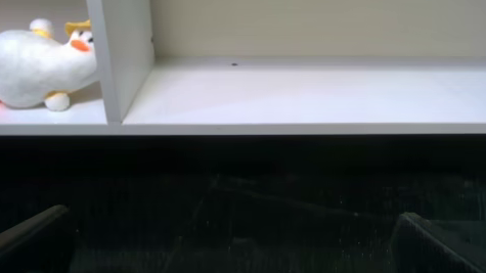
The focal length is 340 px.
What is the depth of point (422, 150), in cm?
43.7
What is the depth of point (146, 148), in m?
0.440
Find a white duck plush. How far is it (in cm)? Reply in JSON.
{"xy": [38, 69], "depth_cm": 31.4}
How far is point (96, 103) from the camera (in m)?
0.345
